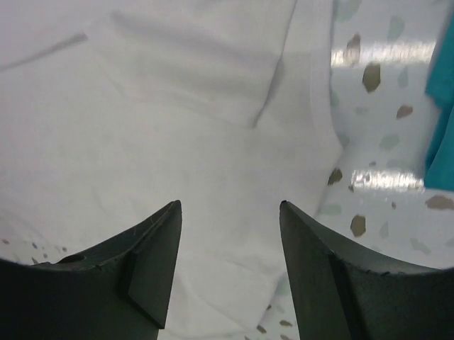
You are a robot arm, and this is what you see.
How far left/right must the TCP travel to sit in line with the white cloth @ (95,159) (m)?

Maybe 0.148 m left.

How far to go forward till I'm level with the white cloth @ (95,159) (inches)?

Something like 4.9 in.

